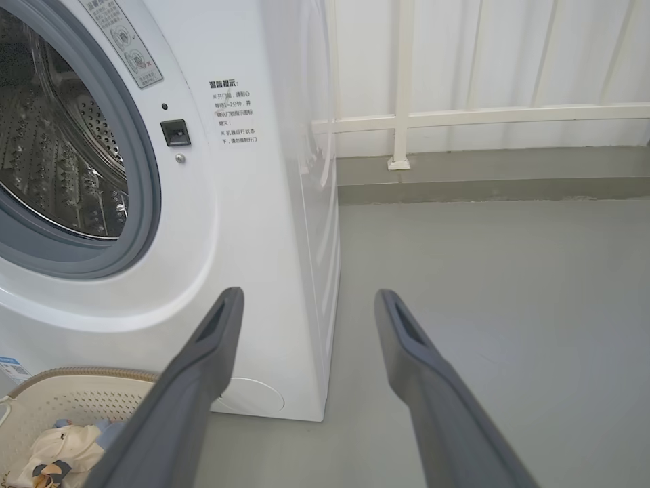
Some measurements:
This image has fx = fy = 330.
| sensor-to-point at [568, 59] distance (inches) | 37.0 |
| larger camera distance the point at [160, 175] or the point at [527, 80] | point at [527, 80] |
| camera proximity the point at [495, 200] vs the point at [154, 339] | point at [154, 339] |
